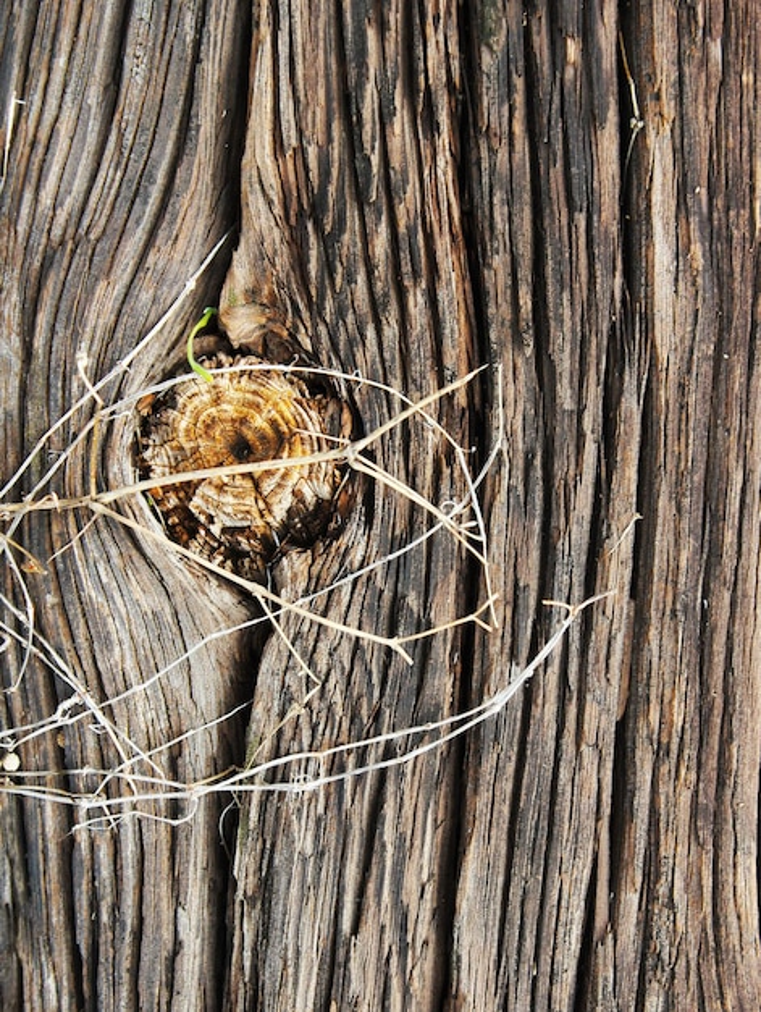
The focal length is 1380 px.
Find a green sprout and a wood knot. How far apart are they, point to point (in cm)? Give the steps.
Green sprout: at (191, 340), depth ≈ 24.5 cm
Wood knot: at (244, 453), depth ≈ 24.8 cm
Offset in the image plane ≈ 2.2 cm
Depth offset = 24.8 - 24.5 = 0.3 cm
Total distance = √(offset in the image plane² + depth offset²) = √(2.2² + 0.3²) = 2.2 cm
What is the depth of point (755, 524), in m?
0.256
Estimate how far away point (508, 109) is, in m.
0.245
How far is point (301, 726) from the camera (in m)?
0.256
